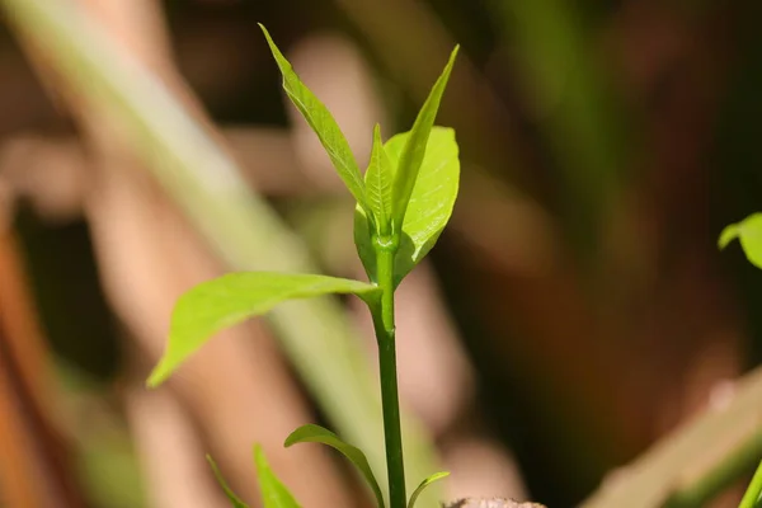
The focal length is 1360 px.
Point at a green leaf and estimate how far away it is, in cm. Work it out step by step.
Position in the image: (239, 307)
Edge pixels: (147, 381), (371, 285)
Apparent size = sqrt((371 - 147)^2 + (381 - 285)^2) = 244 px
Actual size: about 4.6 cm
Depth = focal length * actual size / apparent size = 1360 * 4.6 / 244 = 25.6 cm
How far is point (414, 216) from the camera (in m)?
0.32
